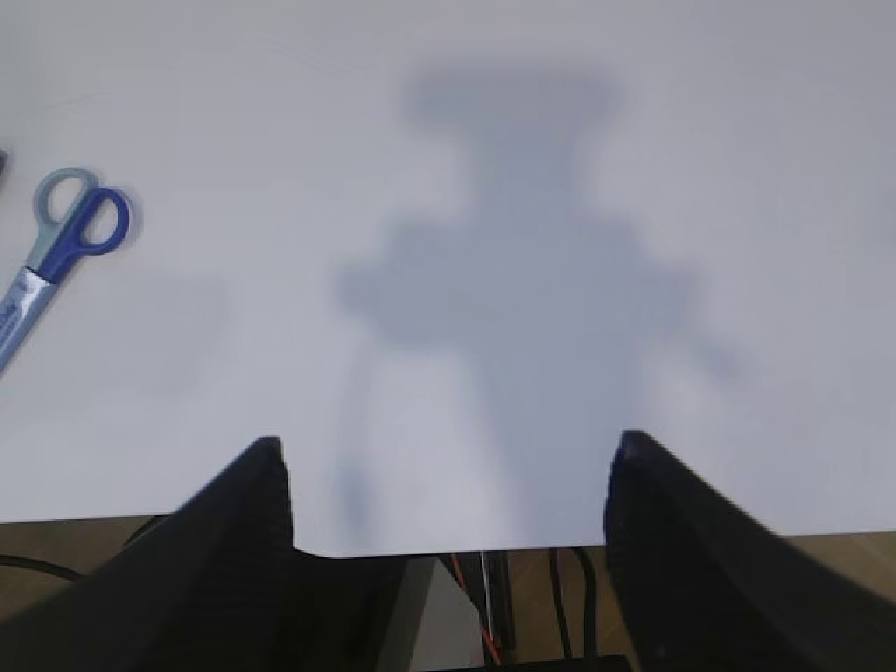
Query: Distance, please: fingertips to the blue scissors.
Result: roughly 30 centimeters
